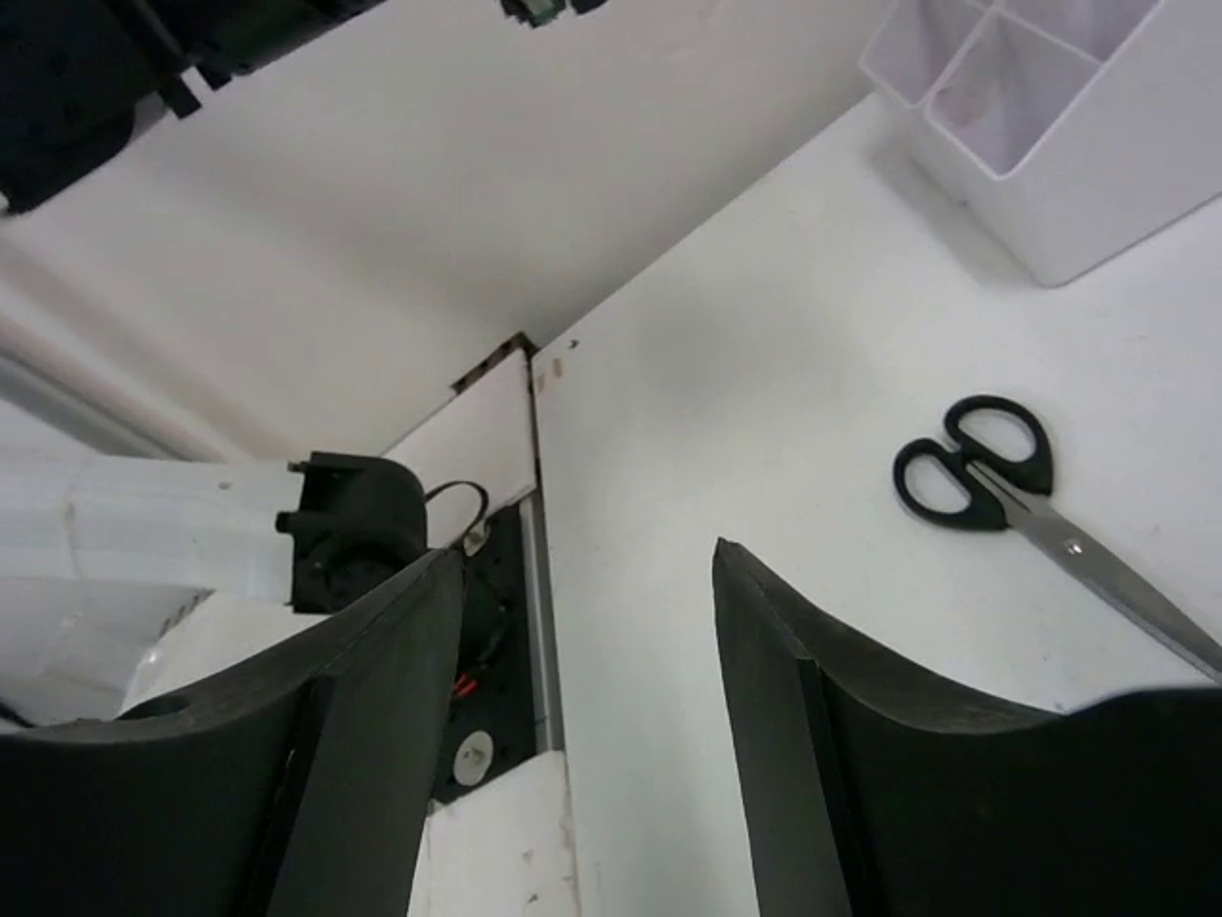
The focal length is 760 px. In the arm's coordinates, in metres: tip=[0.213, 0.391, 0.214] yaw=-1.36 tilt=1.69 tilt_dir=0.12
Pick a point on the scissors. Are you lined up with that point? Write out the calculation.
Scissors: pixel (1007, 491)
Where the gripper would land if lowered vertically: (937, 862)
Offset right in the picture ≈ 0.075 m
Offset up in the picture ≈ 0.124 m
Picture right, in the arm's axes = (cos(yaw), sin(yaw)) = (cos(-1.36), sin(-1.36)) = (0.209, -0.978)
Picture up, in the arm's axes = (-sin(yaw), cos(yaw)) = (0.978, 0.209)
Move = offset right × picture right + offset up × picture up = 0.075 × (0.209, -0.978) + 0.124 × (0.978, 0.209) = (0.137, -0.047) m
Goal = tip + move = (0.213, 0.391) + (0.137, -0.047) = (0.350, 0.344) m
Length of the move = √(0.137² + (-0.047)²) = 0.145 m
Lined up (within 0.02 m)? 0.145 ≥ 0.02, so no
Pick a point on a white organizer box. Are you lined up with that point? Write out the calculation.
White organizer box: pixel (1066, 115)
Where the gripper would land if lowered vertically: (937, 862)
Offset right in the picture ≈ 0.161 m
Offset up in the picture ≈ 0.212 m
Picture right, in the arm's axes = (cos(yaw), sin(yaw)) = (cos(-1.36), sin(-1.36)) = (0.209, -0.978)
Picture up, in the arm's axes = (-sin(yaw), cos(yaw)) = (0.978, 0.209)
Move = offset right × picture right + offset up × picture up = 0.161 × (0.209, -0.978) + 0.212 × (0.978, 0.209) = (0.241, -0.113) m
Goal = tip + move = (0.213, 0.391) + (0.241, -0.113) = (0.454, 0.278) m
Length of the move = √(0.241² + (-0.113)²) = 0.266 m
Lined up (within 0.02 m)? 0.266 ≥ 0.02, so no
